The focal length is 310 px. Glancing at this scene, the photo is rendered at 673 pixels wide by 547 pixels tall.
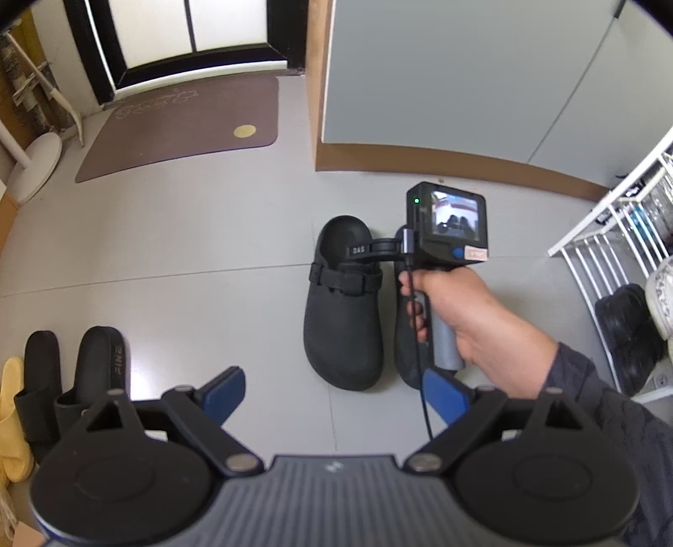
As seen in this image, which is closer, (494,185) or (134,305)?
(134,305)

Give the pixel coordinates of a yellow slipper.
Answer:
[11,421]

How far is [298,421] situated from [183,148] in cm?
66.5

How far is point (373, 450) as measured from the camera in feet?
1.396

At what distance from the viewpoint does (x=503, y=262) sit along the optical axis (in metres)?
0.582

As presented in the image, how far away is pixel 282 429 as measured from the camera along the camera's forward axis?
0.427 m

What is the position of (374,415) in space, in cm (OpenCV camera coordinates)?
(6.2, 17.9, 44.7)

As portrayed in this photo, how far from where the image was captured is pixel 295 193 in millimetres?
600

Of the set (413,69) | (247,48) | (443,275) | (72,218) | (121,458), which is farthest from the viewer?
(247,48)

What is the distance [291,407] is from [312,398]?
0.035 m

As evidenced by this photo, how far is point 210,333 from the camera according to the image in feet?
1.557

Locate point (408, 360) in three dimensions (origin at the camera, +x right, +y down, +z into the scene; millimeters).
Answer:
(109, 92, 435)

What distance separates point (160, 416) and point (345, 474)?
6.2 cm

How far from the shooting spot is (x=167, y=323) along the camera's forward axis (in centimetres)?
47.4

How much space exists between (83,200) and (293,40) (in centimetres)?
75.1

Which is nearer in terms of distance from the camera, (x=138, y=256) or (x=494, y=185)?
(x=138, y=256)

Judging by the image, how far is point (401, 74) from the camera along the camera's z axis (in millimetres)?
401

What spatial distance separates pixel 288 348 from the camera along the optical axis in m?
0.478
